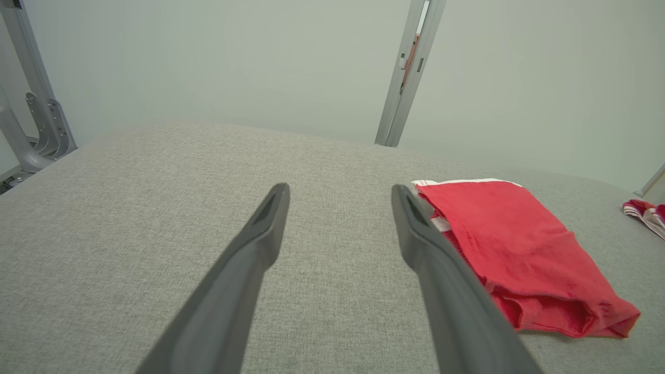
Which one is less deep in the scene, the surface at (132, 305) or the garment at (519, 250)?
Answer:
the surface at (132, 305)
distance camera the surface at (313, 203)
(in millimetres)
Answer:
approx. 285 millimetres
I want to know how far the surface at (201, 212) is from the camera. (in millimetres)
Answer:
approx. 250 millimetres
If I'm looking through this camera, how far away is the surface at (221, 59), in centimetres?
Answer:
approx. 66 centimetres
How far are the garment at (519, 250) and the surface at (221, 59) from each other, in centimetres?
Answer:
approx. 74 centimetres
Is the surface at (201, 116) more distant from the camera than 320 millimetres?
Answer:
yes
